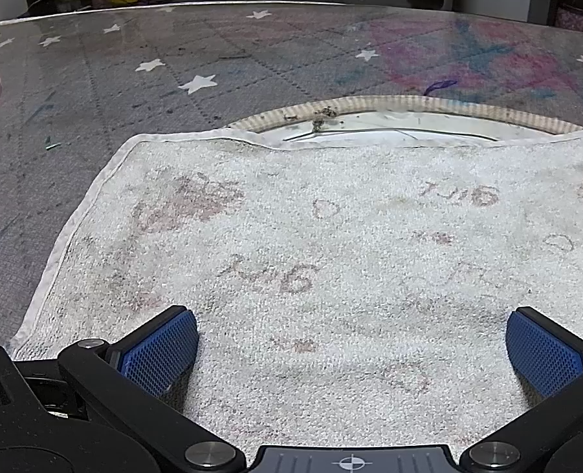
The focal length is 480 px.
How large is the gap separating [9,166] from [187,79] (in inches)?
5.07

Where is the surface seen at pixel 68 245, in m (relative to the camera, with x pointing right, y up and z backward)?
(-0.094, -0.005, -0.188)

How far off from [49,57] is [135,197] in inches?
9.92

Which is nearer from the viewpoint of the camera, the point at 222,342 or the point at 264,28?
the point at 222,342

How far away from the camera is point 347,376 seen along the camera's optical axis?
0.475ft

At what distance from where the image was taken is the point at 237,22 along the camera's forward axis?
38.1 centimetres

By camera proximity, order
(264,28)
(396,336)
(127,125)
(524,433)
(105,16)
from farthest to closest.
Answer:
(105,16), (264,28), (127,125), (396,336), (524,433)

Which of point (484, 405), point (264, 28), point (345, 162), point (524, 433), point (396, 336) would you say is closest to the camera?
point (524, 433)

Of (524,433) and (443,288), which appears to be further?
(443,288)

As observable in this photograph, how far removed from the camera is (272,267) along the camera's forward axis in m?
0.180

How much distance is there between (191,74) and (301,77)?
2.98 inches

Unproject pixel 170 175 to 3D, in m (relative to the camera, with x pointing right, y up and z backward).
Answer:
(-0.057, 0.028, -0.222)

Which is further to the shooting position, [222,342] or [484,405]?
[222,342]

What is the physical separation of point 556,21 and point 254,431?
1919 millimetres

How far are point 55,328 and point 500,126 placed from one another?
23.4 cm

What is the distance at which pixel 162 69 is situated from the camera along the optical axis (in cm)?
31.7

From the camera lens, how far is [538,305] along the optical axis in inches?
6.10

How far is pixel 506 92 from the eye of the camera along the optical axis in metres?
0.270

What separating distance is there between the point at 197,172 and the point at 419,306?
12.0 cm

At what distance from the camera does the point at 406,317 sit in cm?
15.9

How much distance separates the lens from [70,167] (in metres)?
0.237

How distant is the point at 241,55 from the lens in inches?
12.78

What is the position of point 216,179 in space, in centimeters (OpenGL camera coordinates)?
(-3.5, 2.5, -21.9)
